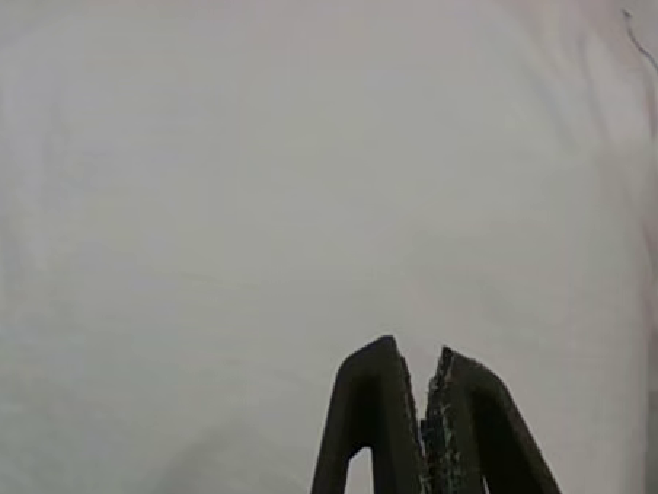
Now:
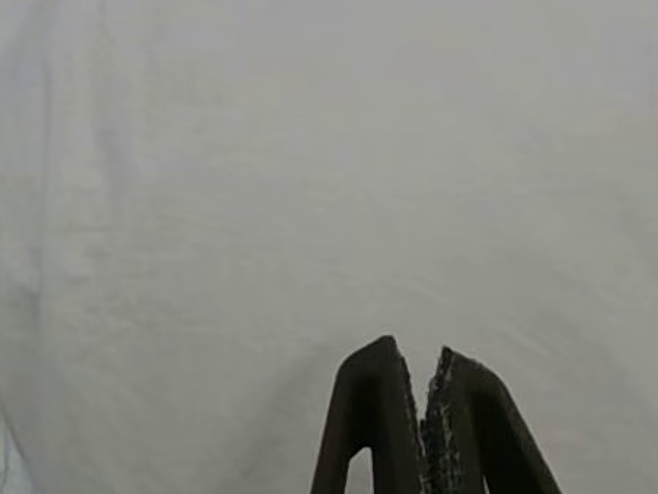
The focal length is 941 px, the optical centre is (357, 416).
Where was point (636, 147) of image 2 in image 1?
[508, 247]
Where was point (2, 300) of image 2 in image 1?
out of view
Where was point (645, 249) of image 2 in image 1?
[518, 341]
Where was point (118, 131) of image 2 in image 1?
[14, 219]
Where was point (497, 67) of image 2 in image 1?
[380, 169]
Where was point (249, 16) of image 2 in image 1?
[145, 112]
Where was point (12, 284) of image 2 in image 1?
out of view
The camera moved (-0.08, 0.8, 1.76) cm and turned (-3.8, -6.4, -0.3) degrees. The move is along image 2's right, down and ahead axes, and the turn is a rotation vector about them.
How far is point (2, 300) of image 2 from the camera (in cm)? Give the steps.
In image 1: out of view, so can't triangulate
Depth ≈ 47.1 cm
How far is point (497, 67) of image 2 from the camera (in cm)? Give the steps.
In image 1: (380, 169)
Lens distortion: small
With the camera's turn undone = (380, 169) rotated by (3.8, 6.4, 0.3) degrees = (489, 99)
Shift in y = 99 - 67 = 32 px
Pixels from centre = 99 - 416 = -317 px
Depth = (focal length · move down - pixels from centre · move ahead) / shift = (941 · 0.8 - (-317) · 1.76) / 32 = (752.8 - (-557.92)) / 32 = 1310.72 / 32 = 41.0 cm
